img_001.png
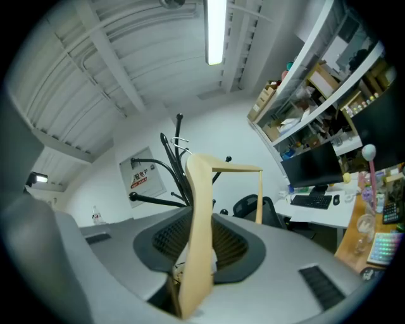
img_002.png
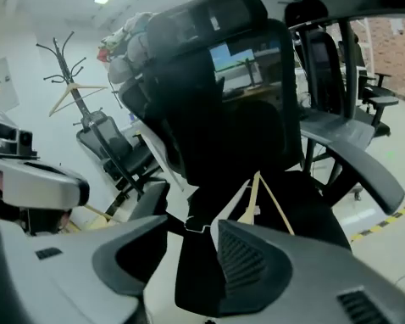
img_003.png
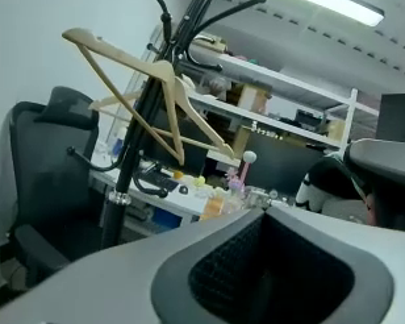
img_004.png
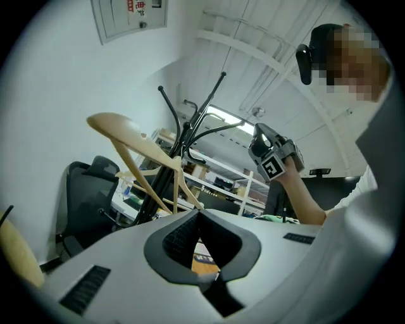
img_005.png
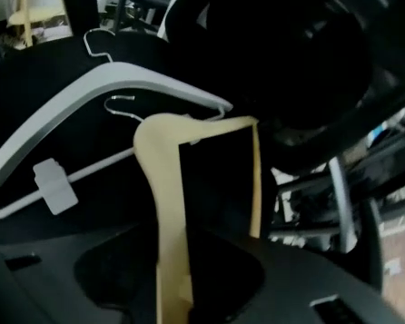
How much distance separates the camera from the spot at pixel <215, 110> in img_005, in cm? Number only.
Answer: 27.3
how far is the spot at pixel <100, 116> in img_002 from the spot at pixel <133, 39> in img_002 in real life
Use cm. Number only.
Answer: 136.8
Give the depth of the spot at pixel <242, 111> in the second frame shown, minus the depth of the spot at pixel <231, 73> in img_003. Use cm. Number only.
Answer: -157.3
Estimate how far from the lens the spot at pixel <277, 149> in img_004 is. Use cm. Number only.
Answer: 20.5
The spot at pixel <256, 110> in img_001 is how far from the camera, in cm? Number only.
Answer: 108.3
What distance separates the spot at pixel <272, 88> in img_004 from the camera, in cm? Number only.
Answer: 91.4
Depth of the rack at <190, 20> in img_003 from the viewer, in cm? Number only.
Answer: 42.2
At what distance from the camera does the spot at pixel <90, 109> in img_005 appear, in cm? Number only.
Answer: 11.8
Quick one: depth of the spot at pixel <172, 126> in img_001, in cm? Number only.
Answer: 113.6
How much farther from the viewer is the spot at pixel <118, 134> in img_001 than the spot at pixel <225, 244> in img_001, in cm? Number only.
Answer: 102.6
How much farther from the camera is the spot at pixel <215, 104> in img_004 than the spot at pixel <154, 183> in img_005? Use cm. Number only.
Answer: 168.8
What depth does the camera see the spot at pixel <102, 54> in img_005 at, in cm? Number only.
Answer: 13.0
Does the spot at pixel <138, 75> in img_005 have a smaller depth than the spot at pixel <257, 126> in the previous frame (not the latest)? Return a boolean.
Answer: true
